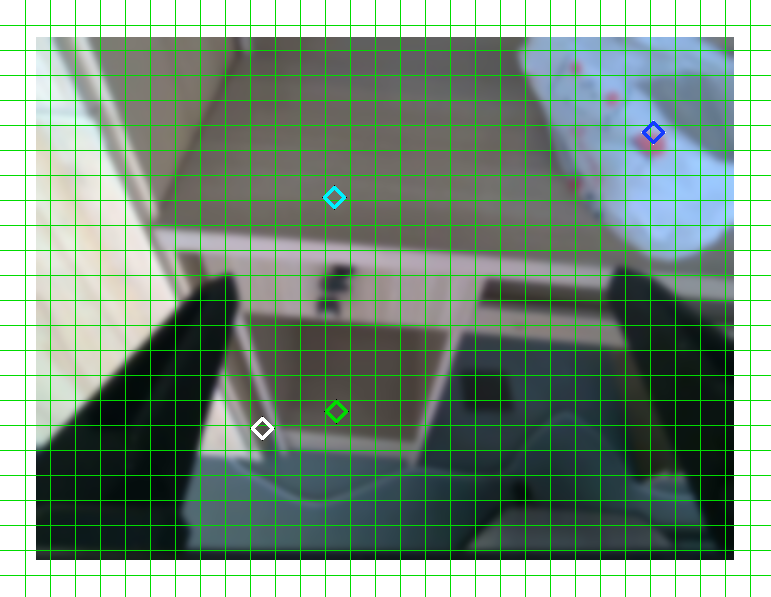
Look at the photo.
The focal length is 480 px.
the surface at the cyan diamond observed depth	0.476 m
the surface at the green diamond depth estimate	0.953 m
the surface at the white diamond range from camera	0.917 m
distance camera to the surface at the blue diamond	0.407 m
